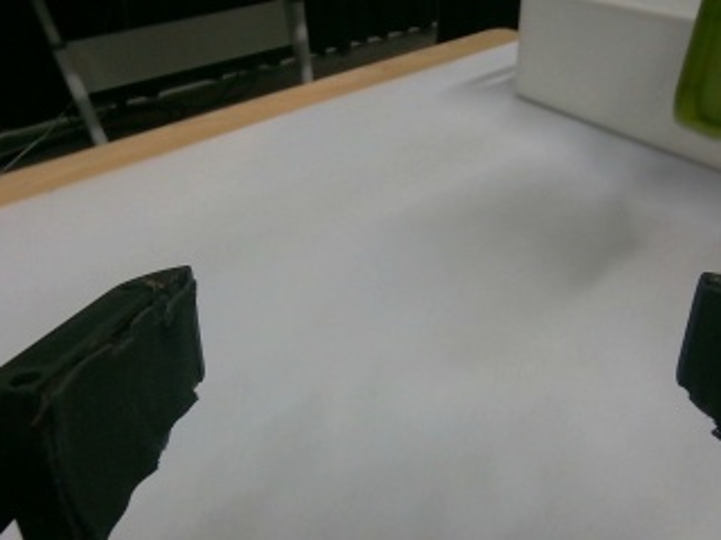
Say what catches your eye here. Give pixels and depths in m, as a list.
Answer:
- tray (641,77): 0.347 m

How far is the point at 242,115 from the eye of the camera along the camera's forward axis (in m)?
0.49

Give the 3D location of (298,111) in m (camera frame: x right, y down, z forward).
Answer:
(-0.056, -0.145, 0.451)

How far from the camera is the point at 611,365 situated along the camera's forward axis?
0.22 meters

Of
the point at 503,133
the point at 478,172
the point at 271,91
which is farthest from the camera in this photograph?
the point at 271,91

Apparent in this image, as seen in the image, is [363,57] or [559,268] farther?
[363,57]

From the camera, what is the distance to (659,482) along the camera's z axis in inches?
7.05

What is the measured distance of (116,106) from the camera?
6.574 feet

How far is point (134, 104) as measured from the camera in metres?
2.04

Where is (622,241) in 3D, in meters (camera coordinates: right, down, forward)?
(0.160, -0.017, 0.287)

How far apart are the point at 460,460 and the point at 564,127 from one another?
317 millimetres

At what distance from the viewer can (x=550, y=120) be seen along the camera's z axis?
413 millimetres

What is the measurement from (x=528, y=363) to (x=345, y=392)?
8.6 cm

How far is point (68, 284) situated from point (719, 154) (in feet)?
1.41

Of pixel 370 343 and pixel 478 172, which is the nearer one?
pixel 370 343

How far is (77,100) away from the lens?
4.925ft

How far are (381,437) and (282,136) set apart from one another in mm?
288

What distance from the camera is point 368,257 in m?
0.29
